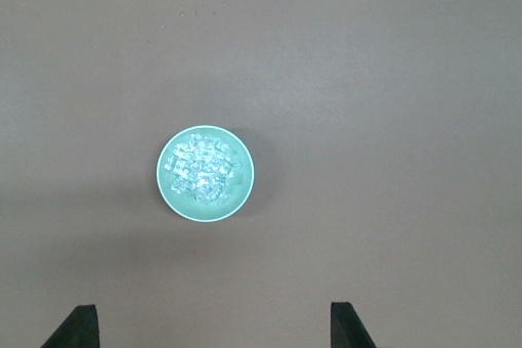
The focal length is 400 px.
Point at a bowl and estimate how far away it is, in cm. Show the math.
Position in the image: (236, 189)
Edge pixels: (157, 173), (253, 173)
Apparent size = 253 - 157 = 96 px
True size ~ 13.5 cm
Distance = focal length * true size / apparent size = 400 * 13.5 / 96 = 56.2 cm
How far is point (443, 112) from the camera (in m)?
0.601
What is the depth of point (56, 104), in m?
0.587
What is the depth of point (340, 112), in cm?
59.8
